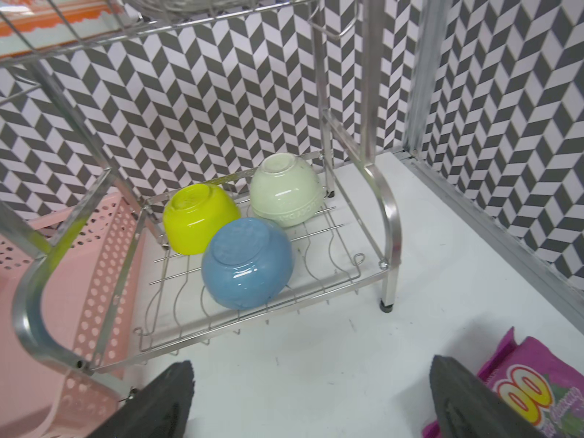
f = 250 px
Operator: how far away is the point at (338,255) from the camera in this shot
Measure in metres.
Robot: 0.364
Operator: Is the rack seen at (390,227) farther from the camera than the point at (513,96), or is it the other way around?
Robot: point at (513,96)
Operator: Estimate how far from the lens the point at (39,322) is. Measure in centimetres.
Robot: 18.7
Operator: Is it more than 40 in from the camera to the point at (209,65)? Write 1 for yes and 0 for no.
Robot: 0
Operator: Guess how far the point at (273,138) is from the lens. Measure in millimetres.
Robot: 473
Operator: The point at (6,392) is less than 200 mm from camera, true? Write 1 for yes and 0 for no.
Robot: 0
